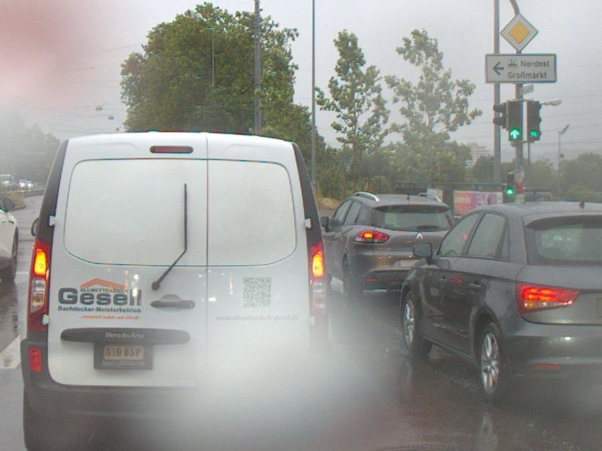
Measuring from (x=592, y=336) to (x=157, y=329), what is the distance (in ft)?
10.6

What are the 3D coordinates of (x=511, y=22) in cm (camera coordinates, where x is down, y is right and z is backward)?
(-418, 453, -2363)

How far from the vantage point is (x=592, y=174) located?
930 inches

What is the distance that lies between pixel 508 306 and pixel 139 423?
10.2ft

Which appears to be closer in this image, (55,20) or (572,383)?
(55,20)

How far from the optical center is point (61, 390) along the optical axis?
5.61 m

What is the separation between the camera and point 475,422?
7.48m

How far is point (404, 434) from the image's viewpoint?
19.2ft

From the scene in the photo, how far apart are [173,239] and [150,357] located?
23.9 inches

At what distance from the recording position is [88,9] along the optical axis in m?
5.69

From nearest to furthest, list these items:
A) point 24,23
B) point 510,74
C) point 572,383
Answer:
point 24,23 < point 572,383 < point 510,74

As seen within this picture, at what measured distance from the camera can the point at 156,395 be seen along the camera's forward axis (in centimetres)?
565

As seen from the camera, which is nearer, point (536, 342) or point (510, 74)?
point (536, 342)

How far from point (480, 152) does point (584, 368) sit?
16.7m

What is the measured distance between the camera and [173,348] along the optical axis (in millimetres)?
5690

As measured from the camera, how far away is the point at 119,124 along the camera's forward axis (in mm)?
5721

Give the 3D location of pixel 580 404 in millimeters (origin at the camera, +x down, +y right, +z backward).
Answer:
(1149, 1881, -7546)

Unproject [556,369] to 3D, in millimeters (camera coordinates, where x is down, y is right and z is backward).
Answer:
(912, 1692, -7431)

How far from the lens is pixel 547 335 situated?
746 cm

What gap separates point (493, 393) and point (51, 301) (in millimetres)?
3451

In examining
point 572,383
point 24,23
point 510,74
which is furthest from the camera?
point 510,74

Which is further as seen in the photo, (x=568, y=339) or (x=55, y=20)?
(x=568, y=339)

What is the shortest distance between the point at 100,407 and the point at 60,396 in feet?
0.71
